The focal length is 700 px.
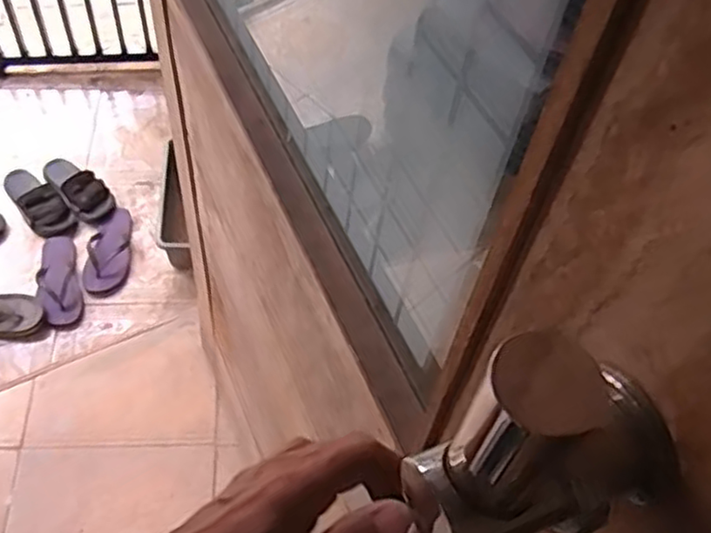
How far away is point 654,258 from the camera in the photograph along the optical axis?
0.597 feet

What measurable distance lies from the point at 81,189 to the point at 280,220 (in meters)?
1.487

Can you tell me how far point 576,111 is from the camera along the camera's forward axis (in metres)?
0.189

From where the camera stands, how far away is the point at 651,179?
6.89 inches

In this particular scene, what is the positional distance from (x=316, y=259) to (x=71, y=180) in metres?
1.613

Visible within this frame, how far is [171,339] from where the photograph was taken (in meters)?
1.615

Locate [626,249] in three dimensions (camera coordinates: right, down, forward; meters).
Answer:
(0.072, -0.005, 0.190)

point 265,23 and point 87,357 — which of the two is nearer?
point 87,357

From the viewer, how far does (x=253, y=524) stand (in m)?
0.314

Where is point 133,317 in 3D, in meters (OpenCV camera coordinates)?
(-0.558, 0.128, 1.740)

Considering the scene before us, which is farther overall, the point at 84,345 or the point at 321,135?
the point at 321,135

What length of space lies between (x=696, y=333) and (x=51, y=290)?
175.4 centimetres

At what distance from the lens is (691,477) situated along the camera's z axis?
19.1 cm

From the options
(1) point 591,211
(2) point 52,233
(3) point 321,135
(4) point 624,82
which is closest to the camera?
(4) point 624,82

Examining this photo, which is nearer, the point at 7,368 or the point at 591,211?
the point at 591,211

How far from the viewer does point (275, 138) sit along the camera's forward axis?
55.2 cm

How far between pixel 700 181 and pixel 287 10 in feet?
8.075

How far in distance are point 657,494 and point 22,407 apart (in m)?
1.561

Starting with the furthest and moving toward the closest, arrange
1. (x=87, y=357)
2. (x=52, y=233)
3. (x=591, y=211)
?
(x=52, y=233) > (x=87, y=357) > (x=591, y=211)

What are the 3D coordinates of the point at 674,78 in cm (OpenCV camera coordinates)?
(7.1, -4.2, 15.9)

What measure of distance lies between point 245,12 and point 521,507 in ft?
8.292

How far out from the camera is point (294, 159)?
530 mm

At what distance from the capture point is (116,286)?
5.824ft
